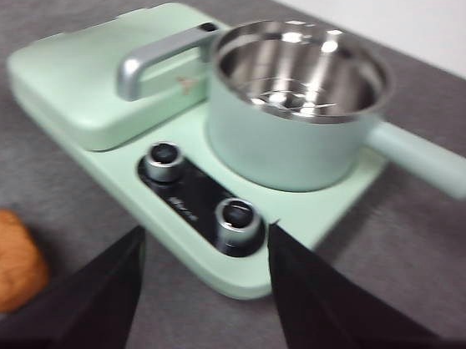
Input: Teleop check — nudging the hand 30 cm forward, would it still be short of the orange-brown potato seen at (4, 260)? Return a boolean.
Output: false
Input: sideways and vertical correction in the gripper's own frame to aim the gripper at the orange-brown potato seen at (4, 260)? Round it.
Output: Go 15 cm to the left and 11 cm down.
